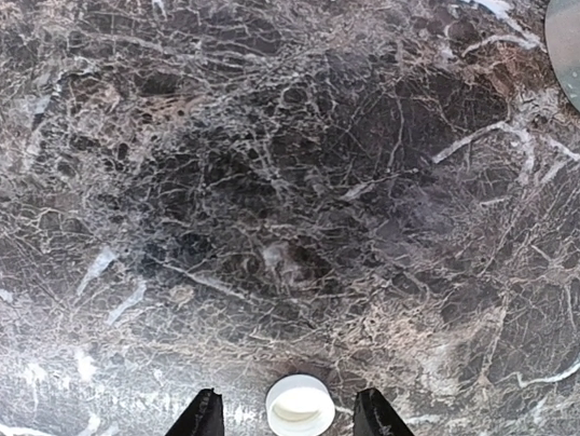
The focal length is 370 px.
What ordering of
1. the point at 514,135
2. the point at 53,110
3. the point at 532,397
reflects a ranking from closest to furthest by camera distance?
the point at 53,110 → the point at 514,135 → the point at 532,397

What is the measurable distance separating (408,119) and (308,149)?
0.132ft

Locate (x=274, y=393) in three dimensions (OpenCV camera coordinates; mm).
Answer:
(-6, 68, 132)

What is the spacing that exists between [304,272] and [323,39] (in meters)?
0.085

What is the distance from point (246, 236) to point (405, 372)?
0.294 ft

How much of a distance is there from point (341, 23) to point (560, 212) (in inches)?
5.30

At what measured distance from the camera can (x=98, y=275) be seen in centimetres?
12.1

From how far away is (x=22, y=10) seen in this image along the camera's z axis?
0.341 feet

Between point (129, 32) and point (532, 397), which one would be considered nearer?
point (129, 32)

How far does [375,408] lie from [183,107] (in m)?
0.109

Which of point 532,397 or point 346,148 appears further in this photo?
point 532,397

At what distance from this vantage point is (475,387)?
15.2 cm

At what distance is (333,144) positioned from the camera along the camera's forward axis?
12.8 centimetres

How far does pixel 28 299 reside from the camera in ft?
0.387

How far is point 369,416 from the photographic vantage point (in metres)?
0.081

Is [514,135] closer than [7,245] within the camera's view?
No

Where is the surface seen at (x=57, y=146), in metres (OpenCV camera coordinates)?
(-0.084, -0.026, 0.114)

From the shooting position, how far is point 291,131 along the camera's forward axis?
0.412ft

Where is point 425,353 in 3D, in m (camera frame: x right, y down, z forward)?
(0.058, 0.058, 0.144)

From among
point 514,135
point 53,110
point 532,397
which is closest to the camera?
point 53,110

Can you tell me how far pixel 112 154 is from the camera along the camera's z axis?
11.8 centimetres

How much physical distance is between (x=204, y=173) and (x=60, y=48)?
0.075 meters

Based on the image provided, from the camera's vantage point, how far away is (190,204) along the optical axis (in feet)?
0.405
